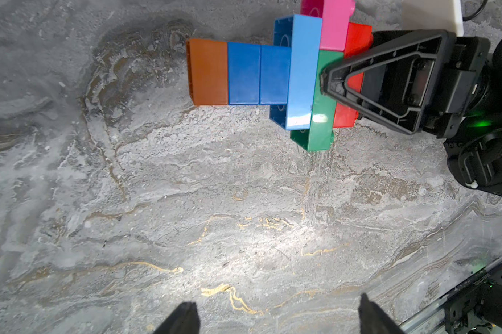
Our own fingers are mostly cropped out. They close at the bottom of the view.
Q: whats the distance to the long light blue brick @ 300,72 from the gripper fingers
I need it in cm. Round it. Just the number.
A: 13
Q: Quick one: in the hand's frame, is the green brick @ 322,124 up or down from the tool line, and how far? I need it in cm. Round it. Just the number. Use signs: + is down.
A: -4
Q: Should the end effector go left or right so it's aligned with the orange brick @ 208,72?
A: left
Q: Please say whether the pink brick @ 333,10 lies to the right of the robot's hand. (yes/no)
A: yes
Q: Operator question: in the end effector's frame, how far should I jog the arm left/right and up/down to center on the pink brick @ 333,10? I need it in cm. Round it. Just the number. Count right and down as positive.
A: (3, -11)
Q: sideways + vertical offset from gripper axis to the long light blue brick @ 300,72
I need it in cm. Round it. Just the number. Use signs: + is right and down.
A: (1, -7)
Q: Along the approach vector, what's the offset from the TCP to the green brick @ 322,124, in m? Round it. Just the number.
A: 0.12
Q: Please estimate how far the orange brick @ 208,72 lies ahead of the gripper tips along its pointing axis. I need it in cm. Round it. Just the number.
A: 9
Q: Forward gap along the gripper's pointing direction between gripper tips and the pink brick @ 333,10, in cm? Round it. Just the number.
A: 12
